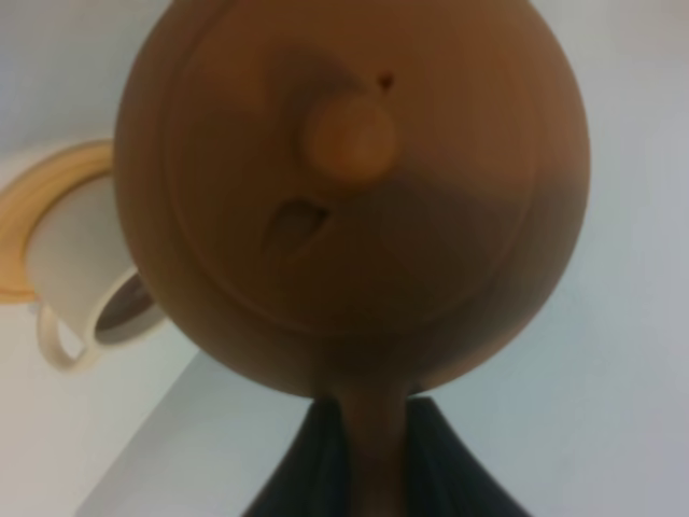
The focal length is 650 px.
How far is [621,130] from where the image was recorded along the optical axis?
355 mm

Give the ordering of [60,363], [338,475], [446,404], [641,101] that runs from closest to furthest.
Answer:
1. [338,475]
2. [60,363]
3. [641,101]
4. [446,404]

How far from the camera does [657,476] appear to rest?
0.376m

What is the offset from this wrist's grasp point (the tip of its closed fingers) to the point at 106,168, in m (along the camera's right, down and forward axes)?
(-0.081, -0.060, 0.096)

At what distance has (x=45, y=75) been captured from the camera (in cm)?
18.1

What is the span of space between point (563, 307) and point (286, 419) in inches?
7.49

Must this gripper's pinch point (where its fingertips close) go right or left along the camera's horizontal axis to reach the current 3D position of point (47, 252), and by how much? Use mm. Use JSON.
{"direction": "left", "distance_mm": 96}

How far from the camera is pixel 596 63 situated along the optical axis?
35.4 centimetres

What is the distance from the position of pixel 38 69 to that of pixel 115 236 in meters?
0.053

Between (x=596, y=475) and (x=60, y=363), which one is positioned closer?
(x=60, y=363)

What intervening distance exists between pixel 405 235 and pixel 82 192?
137mm

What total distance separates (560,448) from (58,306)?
0.986 feet

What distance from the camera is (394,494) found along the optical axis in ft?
0.340

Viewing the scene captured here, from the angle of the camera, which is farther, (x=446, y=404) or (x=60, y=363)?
(x=446, y=404)

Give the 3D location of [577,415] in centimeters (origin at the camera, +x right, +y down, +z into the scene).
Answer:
(13.5, 9.0, 38.6)

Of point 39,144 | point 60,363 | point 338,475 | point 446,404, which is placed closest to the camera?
point 338,475

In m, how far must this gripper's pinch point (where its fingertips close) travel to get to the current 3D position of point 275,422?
0.331

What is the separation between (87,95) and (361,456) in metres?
0.149

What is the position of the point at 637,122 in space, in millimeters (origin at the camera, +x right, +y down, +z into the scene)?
(154, -74, 352)

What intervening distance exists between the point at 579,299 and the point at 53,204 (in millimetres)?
284

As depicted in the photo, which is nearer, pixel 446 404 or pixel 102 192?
pixel 102 192

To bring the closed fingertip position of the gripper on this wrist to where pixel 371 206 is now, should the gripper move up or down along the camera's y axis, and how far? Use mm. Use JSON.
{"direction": "up", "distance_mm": 39}

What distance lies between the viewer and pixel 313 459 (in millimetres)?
93

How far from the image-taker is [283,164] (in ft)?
0.369

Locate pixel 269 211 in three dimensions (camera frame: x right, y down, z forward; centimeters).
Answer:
(-1.3, -0.8, 11.3)

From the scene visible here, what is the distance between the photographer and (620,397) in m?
0.377

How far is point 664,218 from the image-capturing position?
0.354m
